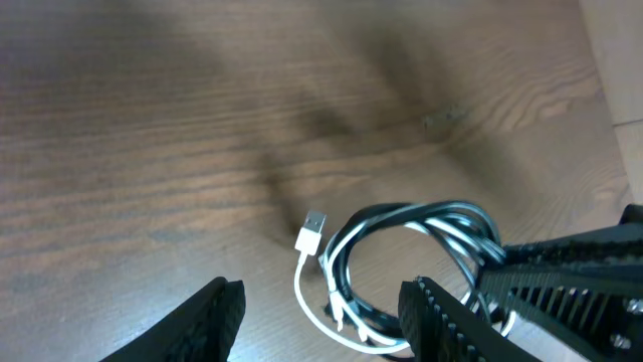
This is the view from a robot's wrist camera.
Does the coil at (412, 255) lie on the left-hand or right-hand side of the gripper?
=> Right.
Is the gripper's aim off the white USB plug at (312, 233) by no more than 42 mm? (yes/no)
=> No.
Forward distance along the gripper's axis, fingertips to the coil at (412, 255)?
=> Approximately 21.6 cm.
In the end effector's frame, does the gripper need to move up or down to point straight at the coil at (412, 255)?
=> Down.
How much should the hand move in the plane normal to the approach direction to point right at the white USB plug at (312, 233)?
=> Left: 0.8 cm, down: 7.3 cm.
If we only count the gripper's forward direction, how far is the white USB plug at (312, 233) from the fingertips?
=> Approximately 13.5 cm.
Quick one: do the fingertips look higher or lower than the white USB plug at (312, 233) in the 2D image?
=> Lower.
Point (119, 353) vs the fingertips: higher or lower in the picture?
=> Lower.
